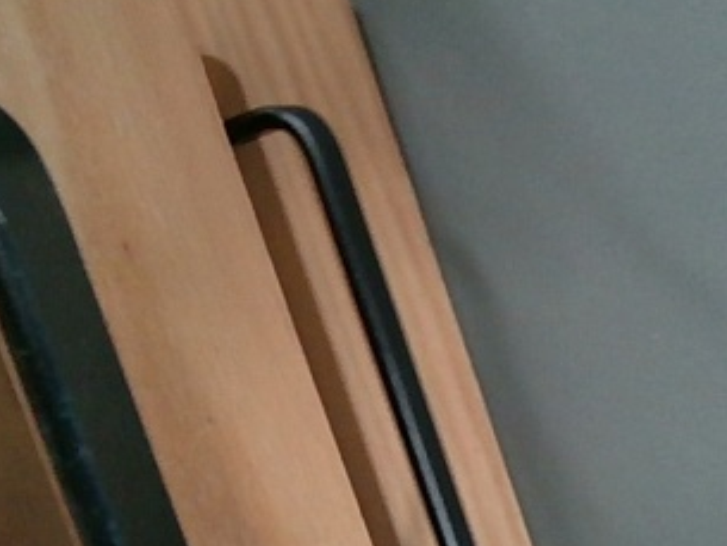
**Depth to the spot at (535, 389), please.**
About 394 mm

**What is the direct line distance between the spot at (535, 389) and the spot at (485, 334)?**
About 32 mm

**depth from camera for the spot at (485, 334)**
About 399 mm

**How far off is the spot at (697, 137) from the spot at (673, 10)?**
About 48 mm

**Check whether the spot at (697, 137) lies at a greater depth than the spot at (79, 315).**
Yes

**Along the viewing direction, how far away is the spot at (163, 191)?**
About 221 mm

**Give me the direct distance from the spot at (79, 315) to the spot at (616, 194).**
About 268 mm

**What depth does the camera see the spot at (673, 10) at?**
About 340 mm

